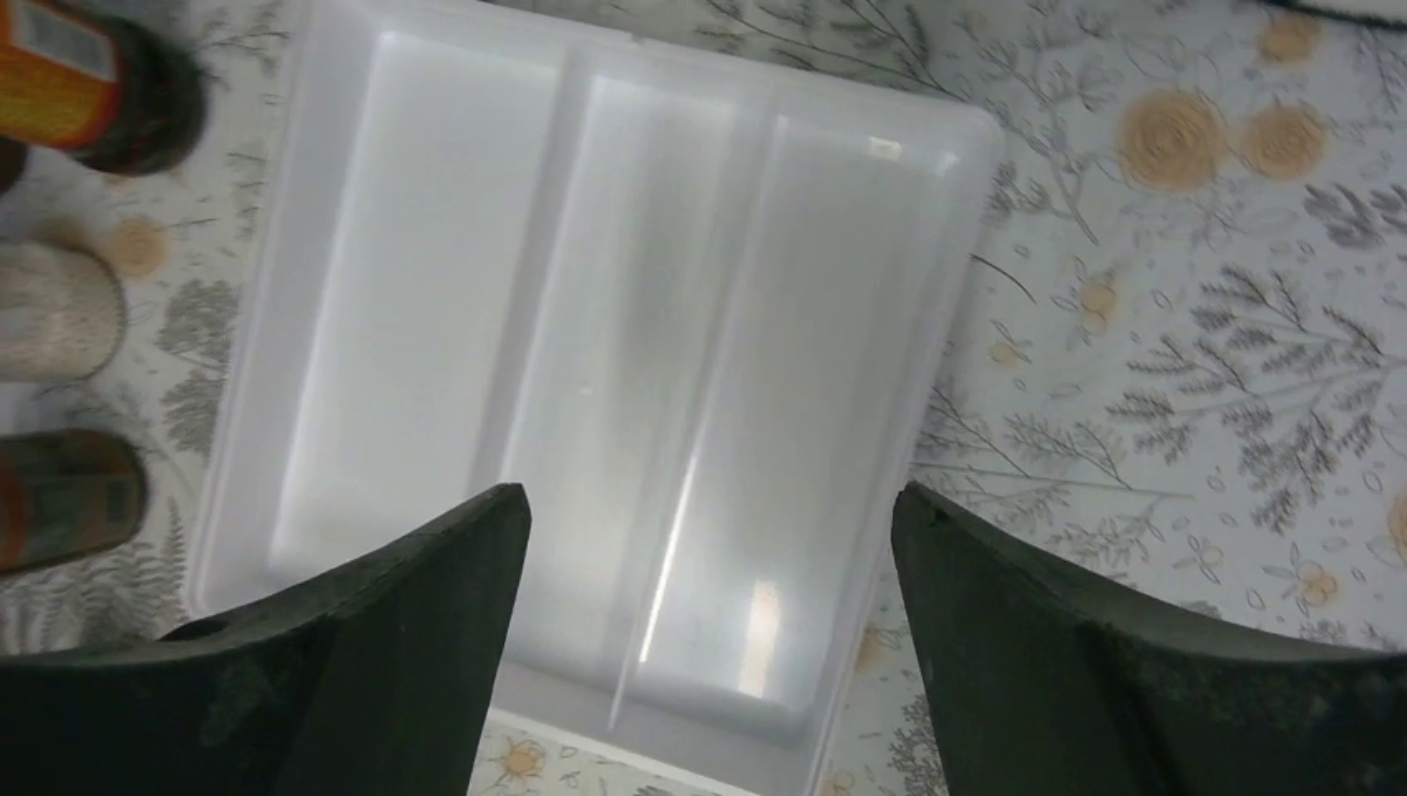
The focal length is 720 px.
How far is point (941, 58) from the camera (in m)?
0.286
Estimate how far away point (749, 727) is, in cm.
31.3
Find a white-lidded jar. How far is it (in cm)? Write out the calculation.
Position in the image: (60, 294)
Edge pixels: (62, 249), (62, 380)
Size in pixels = 380 - 249 = 131 px
Actual size ≈ 5.9 cm
Distance = focal length × actual size / size in pixels = 720 × 5.9 / 131 = 32.4 cm
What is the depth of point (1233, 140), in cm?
27.4
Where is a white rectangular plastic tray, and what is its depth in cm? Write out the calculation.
Position in the image: (608, 282)
Edge pixels: (516, 722), (660, 44)
Size in pixels = √((660 - 516)² + (722 - 44)²) = 693 px
Actual size ≈ 29.4 cm
Distance = focal length × actual size / size in pixels = 720 × 29.4 / 693 = 30.5 cm
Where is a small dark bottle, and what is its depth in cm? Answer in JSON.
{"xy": [100, 83], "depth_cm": 27.8}
